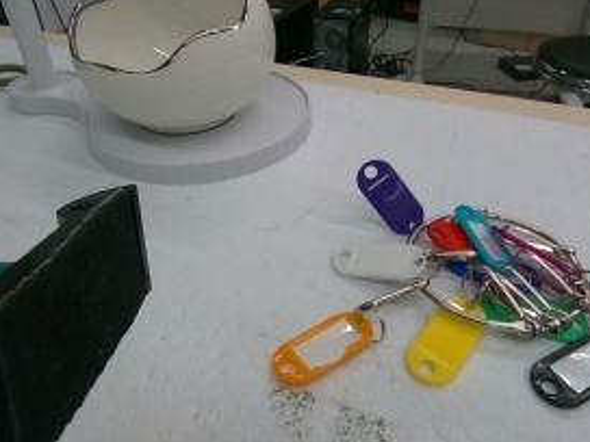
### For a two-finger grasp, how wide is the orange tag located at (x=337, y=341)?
Roughly 20 mm.

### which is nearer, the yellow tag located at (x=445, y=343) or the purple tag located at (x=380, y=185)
The yellow tag.

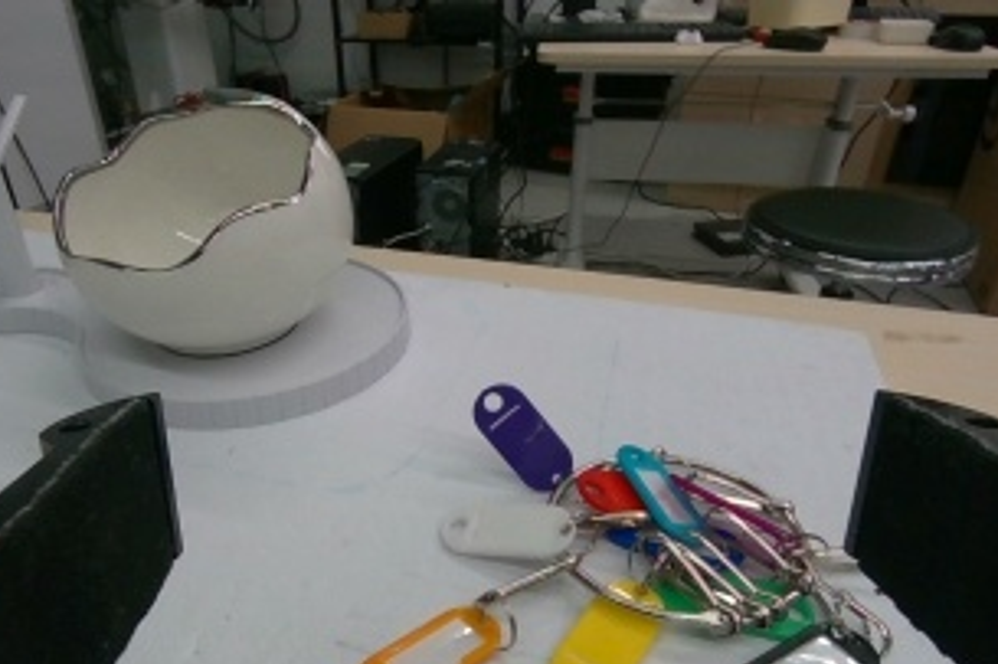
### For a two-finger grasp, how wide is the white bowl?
Roughly 122 mm.

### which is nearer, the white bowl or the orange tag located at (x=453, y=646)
The orange tag.

